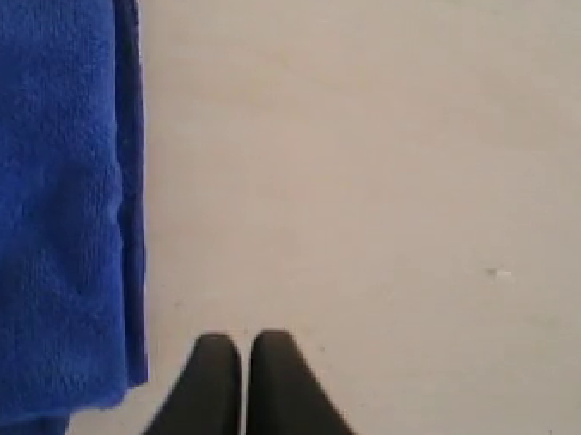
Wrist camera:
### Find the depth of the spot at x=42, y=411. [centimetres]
About 22.9 centimetres from the camera.

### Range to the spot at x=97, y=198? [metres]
The depth is 0.236 metres.

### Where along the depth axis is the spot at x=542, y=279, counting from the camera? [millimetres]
Approximately 301 millimetres.

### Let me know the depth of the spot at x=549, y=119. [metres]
Around 0.294 metres.

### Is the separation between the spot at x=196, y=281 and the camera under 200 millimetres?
no

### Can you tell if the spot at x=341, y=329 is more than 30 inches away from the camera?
no

